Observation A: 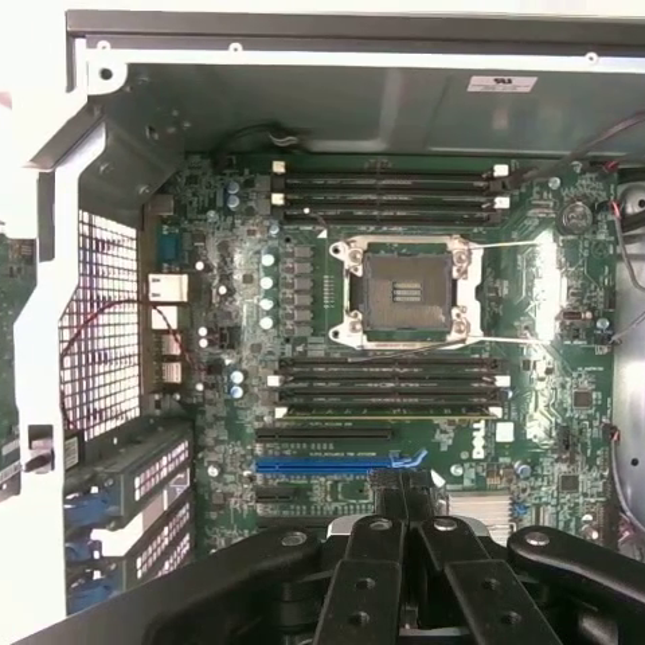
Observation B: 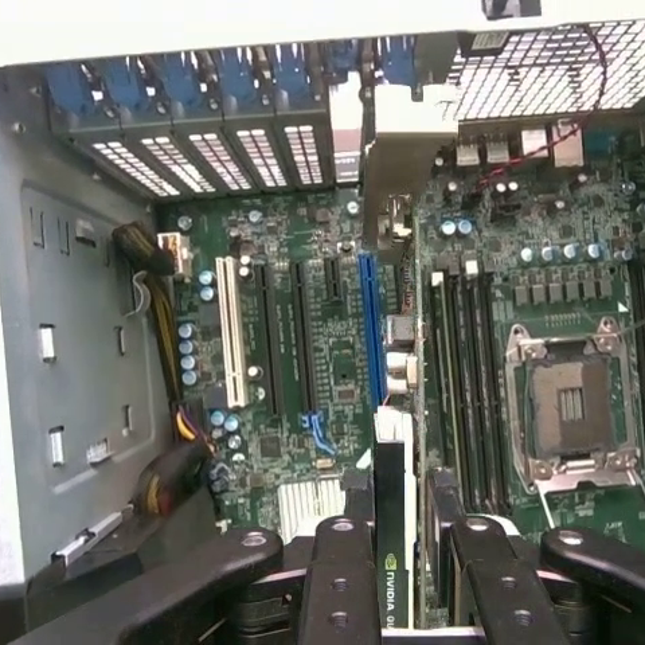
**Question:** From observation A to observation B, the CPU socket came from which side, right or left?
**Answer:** left

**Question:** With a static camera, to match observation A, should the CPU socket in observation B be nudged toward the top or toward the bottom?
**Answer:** toward the top

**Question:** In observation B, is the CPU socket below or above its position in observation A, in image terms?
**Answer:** below

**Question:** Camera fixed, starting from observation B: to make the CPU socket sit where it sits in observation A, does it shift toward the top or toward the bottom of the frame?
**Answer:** toward the top

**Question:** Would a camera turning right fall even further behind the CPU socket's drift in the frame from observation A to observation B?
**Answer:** no

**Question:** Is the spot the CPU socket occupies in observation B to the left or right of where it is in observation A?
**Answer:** right

